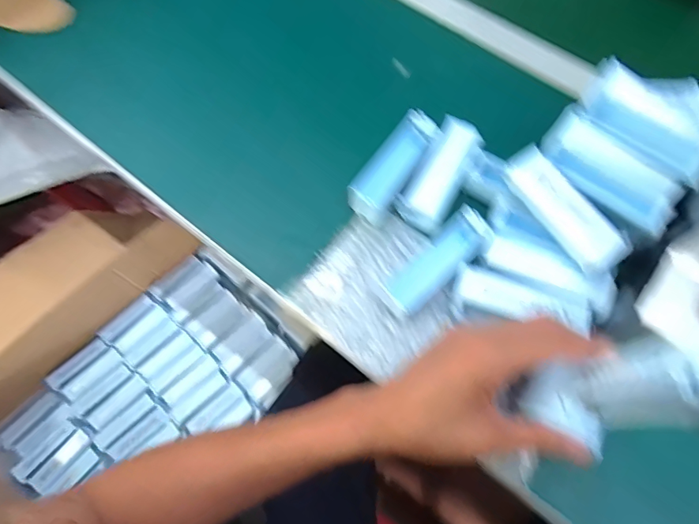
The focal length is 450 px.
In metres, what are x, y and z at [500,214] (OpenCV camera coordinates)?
(0.127, -0.040, 0.369)

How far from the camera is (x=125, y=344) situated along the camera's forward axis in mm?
815

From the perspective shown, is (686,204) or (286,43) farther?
(286,43)

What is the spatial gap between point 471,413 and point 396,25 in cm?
60.7

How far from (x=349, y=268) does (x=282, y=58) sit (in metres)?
0.400

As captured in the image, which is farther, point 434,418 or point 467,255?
point 467,255

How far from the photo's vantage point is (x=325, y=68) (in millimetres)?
666

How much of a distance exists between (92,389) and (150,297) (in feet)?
0.580

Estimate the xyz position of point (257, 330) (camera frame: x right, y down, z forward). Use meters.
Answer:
(-0.161, 0.121, 0.804)

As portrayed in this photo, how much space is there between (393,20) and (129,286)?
629 millimetres

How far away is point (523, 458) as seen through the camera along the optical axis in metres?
0.316

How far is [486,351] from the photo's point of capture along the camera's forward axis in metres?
0.283

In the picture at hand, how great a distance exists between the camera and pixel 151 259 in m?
0.809

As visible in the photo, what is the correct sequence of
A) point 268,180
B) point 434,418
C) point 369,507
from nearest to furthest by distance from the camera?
point 434,418 → point 369,507 → point 268,180

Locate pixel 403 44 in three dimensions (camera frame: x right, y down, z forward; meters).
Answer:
(0.085, -0.340, 0.694)

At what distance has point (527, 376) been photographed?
0.303 meters

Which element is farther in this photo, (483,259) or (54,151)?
(54,151)

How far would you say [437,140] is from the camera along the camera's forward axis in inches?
15.57

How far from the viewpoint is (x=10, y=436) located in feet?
2.562

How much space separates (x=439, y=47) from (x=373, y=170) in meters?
0.437

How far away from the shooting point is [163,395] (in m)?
0.780

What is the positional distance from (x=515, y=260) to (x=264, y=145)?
1.429ft

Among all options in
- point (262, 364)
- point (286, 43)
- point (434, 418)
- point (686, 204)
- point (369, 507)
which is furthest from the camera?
point (262, 364)
